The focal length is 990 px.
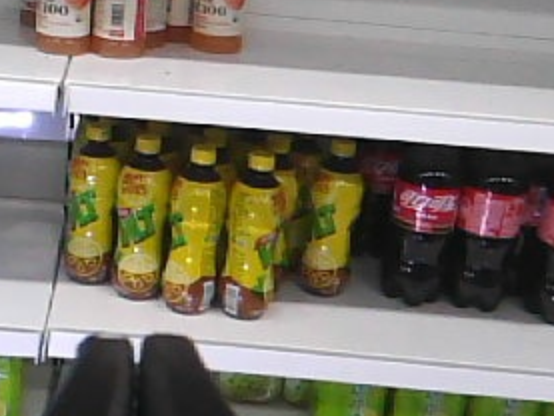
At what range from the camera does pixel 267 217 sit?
1165mm

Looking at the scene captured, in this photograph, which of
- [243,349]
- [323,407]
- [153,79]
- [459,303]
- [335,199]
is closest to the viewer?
[153,79]

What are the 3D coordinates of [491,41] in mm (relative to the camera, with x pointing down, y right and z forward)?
(-230, 289, 1407)

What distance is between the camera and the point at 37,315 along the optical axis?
1.161 metres

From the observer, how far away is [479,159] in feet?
4.209

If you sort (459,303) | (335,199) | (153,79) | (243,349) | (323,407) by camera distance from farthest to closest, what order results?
(323,407) > (459,303) > (335,199) > (243,349) > (153,79)

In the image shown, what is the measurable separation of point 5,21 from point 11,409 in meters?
0.531

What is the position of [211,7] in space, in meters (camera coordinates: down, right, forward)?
(-0.243, -0.079, 1.189)

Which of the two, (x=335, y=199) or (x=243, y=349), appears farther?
(x=335, y=199)

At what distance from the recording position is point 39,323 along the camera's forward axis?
1143mm

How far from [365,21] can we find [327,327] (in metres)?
0.433

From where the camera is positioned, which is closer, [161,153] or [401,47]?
[161,153]

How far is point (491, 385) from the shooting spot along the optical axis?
1211 millimetres

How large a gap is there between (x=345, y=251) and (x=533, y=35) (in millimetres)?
411

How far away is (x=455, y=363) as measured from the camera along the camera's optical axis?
3.952 feet

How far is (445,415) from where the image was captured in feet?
4.738

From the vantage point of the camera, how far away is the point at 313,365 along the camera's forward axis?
117.2cm

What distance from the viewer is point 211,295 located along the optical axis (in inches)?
47.77

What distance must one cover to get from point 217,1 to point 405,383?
0.502 metres

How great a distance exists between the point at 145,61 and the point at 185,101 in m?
0.126

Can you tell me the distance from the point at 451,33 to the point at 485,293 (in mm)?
358

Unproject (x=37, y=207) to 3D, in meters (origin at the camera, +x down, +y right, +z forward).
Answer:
(0.000, -0.354, 1.434)
